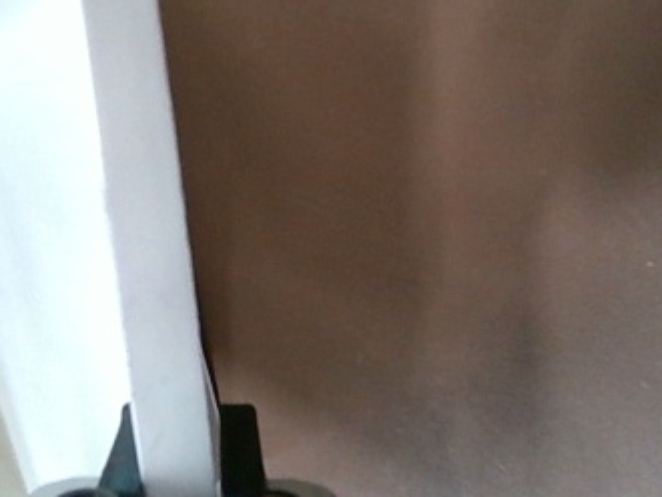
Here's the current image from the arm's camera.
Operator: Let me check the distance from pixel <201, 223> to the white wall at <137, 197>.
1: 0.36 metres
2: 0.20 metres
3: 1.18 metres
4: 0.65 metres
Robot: 2: 0.20 metres
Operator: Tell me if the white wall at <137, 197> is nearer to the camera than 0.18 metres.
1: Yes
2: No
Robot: 1: Yes
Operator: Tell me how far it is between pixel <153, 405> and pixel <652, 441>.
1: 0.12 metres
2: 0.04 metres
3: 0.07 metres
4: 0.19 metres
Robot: 1: 0.12 metres
